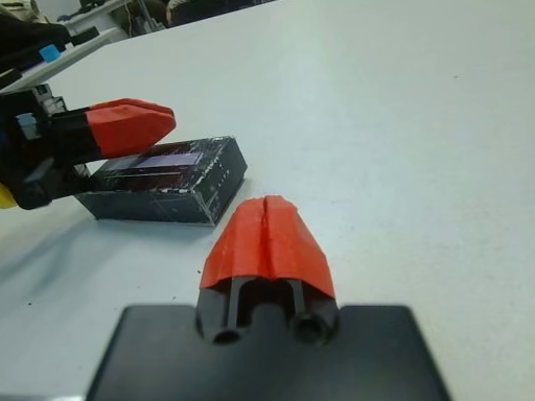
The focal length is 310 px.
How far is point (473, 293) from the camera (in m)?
0.12
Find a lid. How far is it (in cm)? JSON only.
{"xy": [169, 175], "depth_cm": 18.9}
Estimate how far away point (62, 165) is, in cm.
20.0
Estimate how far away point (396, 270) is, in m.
0.13
